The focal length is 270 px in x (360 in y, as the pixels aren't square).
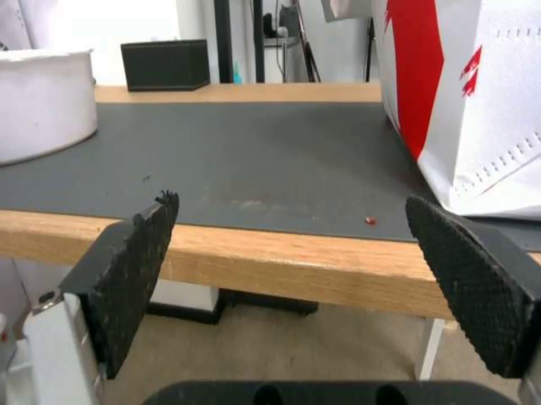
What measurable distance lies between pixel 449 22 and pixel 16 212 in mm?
422

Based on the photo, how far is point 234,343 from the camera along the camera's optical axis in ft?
3.639

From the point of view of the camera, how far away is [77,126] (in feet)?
1.303

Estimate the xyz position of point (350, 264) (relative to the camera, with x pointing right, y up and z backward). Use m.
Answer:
(0.059, -0.037, -0.209)

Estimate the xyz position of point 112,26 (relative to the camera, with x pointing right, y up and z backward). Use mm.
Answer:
(-504, 414, -867)

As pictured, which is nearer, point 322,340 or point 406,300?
point 406,300

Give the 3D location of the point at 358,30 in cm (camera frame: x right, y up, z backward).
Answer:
(86.7, 127.5, -274.5)

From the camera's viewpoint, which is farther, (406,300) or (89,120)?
(89,120)

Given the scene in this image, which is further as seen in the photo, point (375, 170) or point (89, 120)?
point (89, 120)

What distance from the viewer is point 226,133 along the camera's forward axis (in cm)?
44.3

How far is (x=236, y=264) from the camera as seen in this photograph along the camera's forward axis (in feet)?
0.743

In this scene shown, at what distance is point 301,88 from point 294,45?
1757 mm

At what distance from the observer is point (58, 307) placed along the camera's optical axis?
0.068 metres

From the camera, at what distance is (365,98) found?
587 mm

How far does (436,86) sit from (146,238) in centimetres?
22.5

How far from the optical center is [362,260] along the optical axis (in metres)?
0.212

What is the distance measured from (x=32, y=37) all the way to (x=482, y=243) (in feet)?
4.211

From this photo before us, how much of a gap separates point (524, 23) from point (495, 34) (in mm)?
15

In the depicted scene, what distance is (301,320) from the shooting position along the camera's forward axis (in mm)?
1177

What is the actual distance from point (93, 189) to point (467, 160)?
0.371 meters

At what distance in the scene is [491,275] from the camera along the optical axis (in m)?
0.080

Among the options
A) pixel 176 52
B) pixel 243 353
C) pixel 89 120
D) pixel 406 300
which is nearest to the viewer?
pixel 406 300

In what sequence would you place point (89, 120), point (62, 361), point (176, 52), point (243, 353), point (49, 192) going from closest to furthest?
point (62, 361) → point (49, 192) → point (89, 120) → point (176, 52) → point (243, 353)
